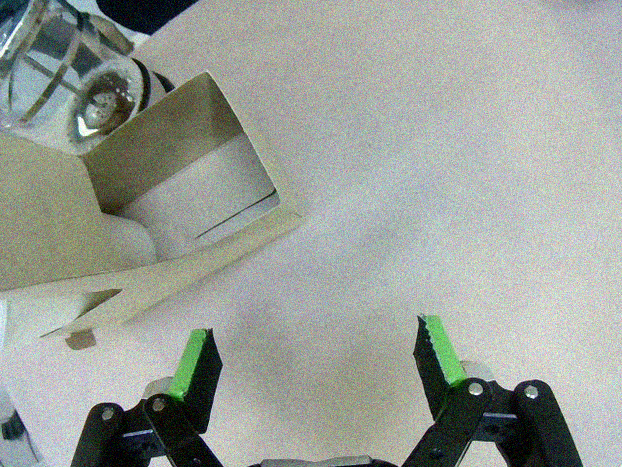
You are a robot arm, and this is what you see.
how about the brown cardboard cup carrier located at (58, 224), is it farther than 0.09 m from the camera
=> yes
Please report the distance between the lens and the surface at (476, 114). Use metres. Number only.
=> 0.232
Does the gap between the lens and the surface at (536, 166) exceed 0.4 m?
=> no
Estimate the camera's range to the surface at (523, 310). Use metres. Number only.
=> 0.217
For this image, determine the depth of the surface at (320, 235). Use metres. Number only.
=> 0.241
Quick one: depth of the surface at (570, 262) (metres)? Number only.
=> 0.213
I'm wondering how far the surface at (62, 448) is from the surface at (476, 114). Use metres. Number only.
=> 0.503
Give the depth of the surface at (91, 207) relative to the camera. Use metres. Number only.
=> 0.159
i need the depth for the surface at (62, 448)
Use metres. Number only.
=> 0.260
